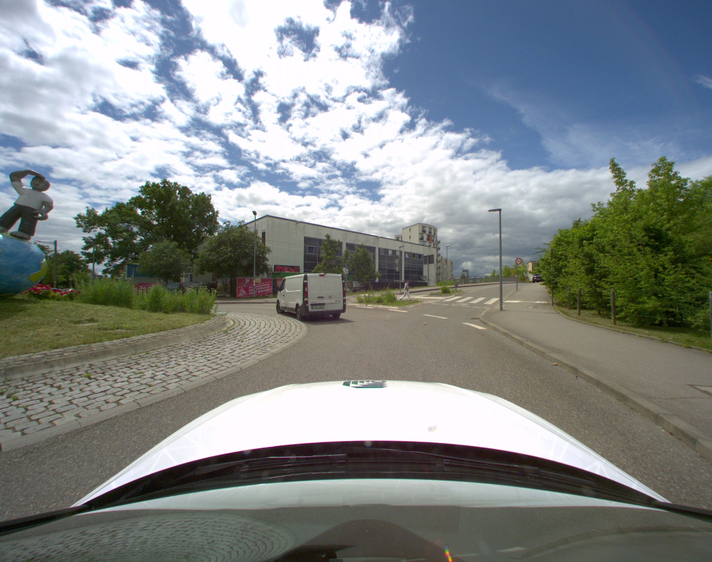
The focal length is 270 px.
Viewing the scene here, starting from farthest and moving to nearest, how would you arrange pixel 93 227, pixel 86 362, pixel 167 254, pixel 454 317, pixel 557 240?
pixel 93 227
pixel 167 254
pixel 557 240
pixel 454 317
pixel 86 362

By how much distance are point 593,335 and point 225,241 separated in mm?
27421

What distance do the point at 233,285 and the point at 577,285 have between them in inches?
1020

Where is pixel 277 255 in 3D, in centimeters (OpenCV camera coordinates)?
(-1110, -308, 3540)

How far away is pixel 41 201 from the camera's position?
25.5 ft

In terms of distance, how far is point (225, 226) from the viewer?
86.9 ft

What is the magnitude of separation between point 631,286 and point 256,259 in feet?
94.9

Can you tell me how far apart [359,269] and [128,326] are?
1237 inches

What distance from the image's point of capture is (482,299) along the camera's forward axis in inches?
775

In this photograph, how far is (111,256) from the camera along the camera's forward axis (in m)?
34.9

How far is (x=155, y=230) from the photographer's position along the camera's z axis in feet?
124

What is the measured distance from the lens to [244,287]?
86.5 feet

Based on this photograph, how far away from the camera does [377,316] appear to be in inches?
474

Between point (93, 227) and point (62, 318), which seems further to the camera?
point (93, 227)

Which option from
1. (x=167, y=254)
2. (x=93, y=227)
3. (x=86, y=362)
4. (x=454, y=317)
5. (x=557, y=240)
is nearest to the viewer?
(x=86, y=362)

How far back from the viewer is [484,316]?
35.1ft

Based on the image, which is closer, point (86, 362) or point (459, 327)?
point (86, 362)

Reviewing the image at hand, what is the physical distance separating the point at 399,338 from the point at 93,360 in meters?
6.29

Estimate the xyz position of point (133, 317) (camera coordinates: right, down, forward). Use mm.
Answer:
(-6748, 1118, 7889)

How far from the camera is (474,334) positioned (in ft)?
25.0

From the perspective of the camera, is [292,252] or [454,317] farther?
[292,252]

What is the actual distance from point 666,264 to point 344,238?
125 ft

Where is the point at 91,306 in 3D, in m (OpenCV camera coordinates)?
(-8.60, 0.84, 8.49)
